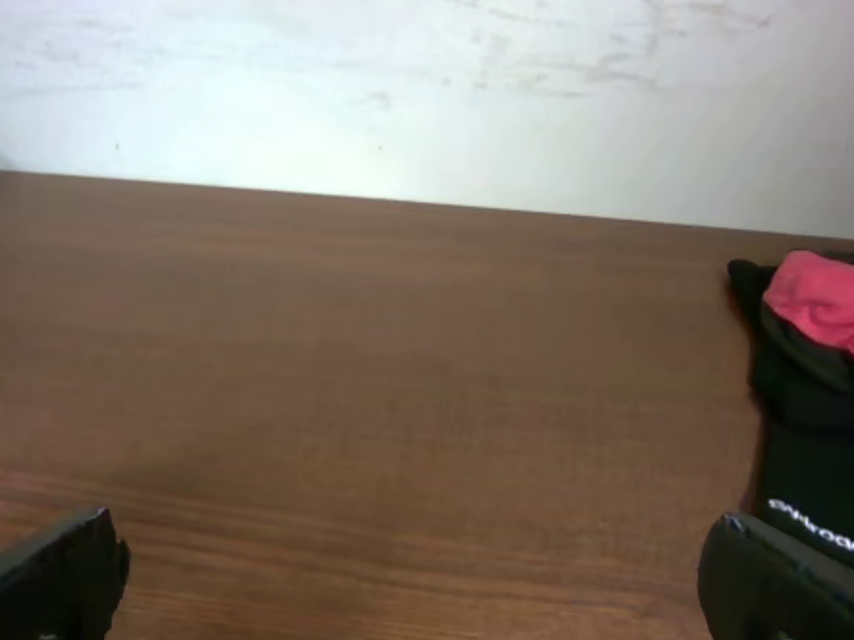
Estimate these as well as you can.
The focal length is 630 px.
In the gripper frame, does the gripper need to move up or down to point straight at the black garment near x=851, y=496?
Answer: Move the gripper down.
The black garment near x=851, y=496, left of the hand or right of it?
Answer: Should be right.
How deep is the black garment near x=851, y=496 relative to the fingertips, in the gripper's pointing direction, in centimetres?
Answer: 18.0 centimetres ahead.
